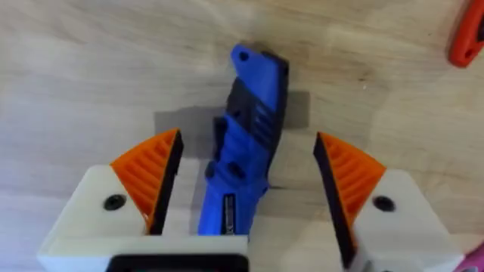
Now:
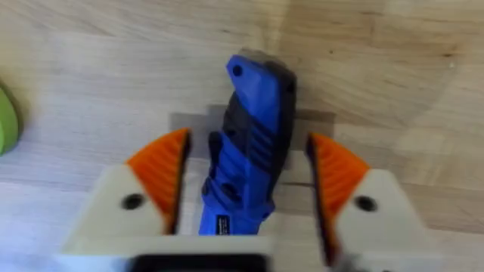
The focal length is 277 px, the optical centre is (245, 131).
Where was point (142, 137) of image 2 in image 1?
[104, 139]
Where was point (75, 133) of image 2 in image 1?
[32, 133]
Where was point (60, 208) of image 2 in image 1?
[5, 212]
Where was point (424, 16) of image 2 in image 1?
[344, 49]
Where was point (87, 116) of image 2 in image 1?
[48, 117]
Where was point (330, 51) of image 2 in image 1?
hidden
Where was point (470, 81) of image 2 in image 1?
[377, 100]
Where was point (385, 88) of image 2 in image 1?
[317, 103]
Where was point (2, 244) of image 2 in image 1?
out of view
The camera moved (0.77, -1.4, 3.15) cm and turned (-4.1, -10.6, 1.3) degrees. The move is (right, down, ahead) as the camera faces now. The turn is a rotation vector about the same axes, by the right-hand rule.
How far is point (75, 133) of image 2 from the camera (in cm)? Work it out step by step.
In image 1: (32, 133)
Lens distortion: small
Corrected for the turn = (32, 133) rotated by (4.1, 10.6, -1.3) degrees = (104, 118)
Disparity in x = 104 - 75 = 29 px
Pixels from centre = 104 - 245 = -141 px
Depth = (focal length · move right - pixels from centre · move ahead) / disparity = (277 · 0.77 - (-141) · 3.15) / 29 = (213.29 - (-444.15)) / 29 = 657.44 / 29 = 22.7 cm
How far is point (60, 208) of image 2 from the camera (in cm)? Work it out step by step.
In image 1: (5, 212)
Lens distortion: small
Corrected for the turn = (5, 212) rotated by (4.1, 10.6, -1.3) degrees = (87, 186)
Disparity in x = 87 - 60 = 27 px
Pixels from centre = 87 - 245 = -158 px
Depth = (focal length · move right - pixels from centre · move ahead) / disparity = (277 · 0.77 - (-158) · 3.15) / 27 = (213.29 - (-497.7)) / 27 = 710.99 / 27 = 26.3 cm
